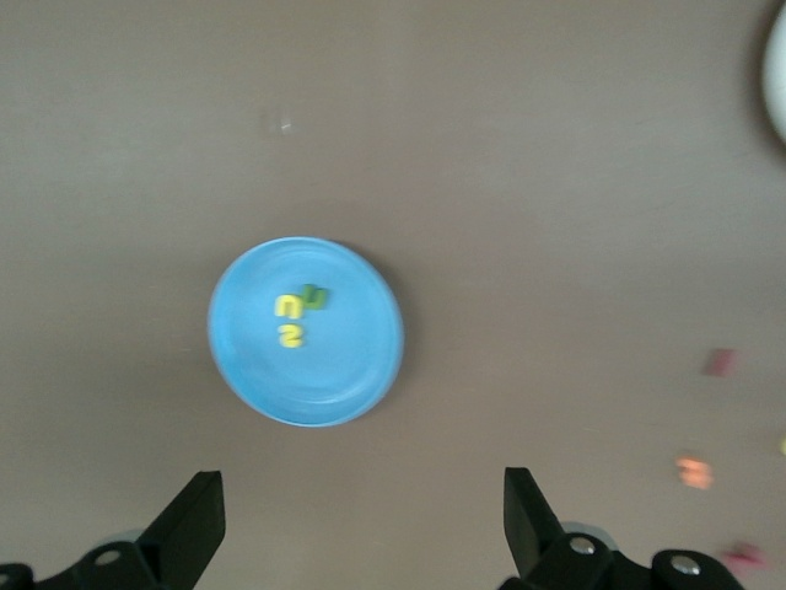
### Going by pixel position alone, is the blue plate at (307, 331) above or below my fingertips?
above

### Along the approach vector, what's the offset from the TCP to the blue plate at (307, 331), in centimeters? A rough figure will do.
34

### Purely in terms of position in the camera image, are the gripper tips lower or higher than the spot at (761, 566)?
higher

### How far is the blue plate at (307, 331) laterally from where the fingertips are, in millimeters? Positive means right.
-84

